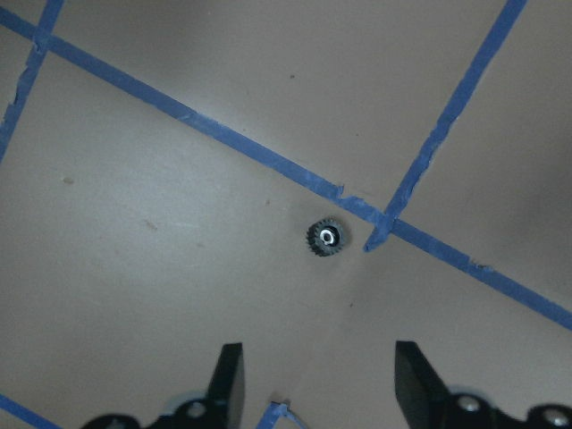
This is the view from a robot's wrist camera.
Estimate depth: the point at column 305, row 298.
10.5 in or so.
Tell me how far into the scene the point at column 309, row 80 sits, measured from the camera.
It's roughly 9.8 in from the lens.
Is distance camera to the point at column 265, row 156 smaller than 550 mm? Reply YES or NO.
YES.
